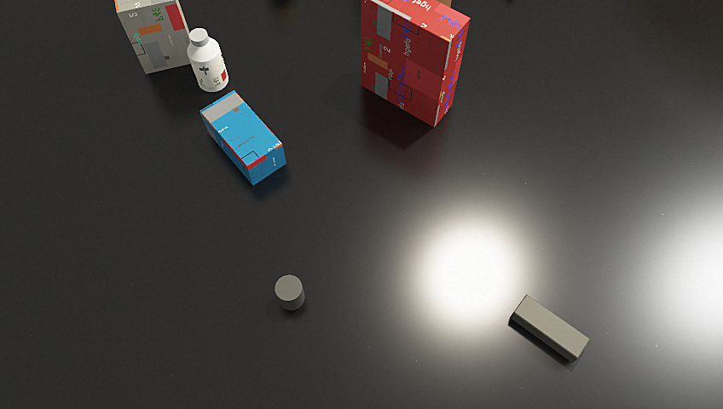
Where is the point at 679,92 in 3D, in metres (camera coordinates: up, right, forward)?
(0.204, 0.580, 1.131)

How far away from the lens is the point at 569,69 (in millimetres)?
1156

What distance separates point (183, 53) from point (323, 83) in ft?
0.856

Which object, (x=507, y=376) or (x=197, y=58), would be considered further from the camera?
(x=197, y=58)

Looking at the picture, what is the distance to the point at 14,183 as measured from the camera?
1.044m

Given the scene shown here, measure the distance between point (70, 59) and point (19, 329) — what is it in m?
0.520

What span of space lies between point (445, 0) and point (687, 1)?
50.5 centimetres

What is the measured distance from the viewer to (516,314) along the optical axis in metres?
0.912

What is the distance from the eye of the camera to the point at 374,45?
102.1 centimetres

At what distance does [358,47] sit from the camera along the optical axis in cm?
118.1

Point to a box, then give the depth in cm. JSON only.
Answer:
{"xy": [244, 137], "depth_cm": 101.0}

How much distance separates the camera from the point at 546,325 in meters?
0.902

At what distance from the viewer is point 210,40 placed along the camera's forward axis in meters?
1.057

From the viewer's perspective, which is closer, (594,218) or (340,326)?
(340,326)

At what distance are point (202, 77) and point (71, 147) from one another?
0.841 feet

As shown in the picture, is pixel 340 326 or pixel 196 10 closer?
pixel 340 326

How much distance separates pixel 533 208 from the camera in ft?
3.352

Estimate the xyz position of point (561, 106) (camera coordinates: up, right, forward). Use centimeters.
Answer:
(17.6, 36.0, 111.6)
